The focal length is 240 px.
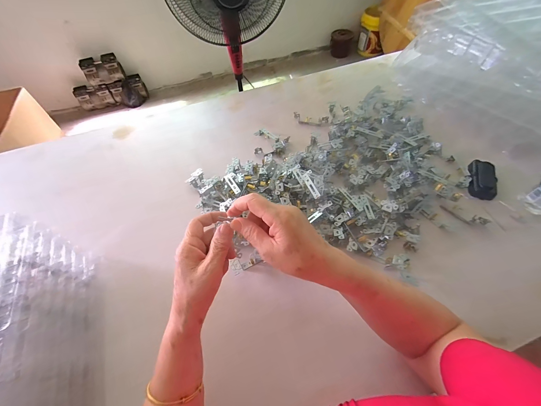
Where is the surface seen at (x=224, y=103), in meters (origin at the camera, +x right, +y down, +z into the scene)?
(-0.155, -0.336, 0.800)

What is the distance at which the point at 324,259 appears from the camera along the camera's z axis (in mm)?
278

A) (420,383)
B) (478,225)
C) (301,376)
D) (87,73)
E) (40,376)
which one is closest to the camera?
(40,376)

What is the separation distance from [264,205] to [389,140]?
1.604 feet

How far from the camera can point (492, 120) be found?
24.46 inches

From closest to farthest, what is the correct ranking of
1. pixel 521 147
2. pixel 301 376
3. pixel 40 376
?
pixel 40 376 → pixel 301 376 → pixel 521 147

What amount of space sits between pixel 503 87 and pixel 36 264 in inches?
40.50

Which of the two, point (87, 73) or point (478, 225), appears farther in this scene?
point (87, 73)

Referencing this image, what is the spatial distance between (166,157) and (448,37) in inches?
33.10

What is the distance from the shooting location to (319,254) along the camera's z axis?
277 millimetres

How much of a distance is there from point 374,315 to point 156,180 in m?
0.648

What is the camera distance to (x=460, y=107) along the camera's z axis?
26.40 inches

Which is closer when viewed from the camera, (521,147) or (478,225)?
(478,225)

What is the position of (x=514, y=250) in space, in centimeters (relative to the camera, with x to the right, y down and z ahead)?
(49.0, 9.4, 47.4)

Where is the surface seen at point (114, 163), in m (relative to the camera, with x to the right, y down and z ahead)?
(-0.434, -0.110, 0.658)

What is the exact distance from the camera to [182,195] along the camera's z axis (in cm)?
72.0

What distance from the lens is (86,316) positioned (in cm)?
41.0

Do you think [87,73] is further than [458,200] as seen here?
Yes

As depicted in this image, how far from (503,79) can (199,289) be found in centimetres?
81.0

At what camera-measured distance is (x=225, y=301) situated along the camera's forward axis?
1.427 feet

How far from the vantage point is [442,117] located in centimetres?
74.6

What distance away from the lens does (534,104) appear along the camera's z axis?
0.564 metres

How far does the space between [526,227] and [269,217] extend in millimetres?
580
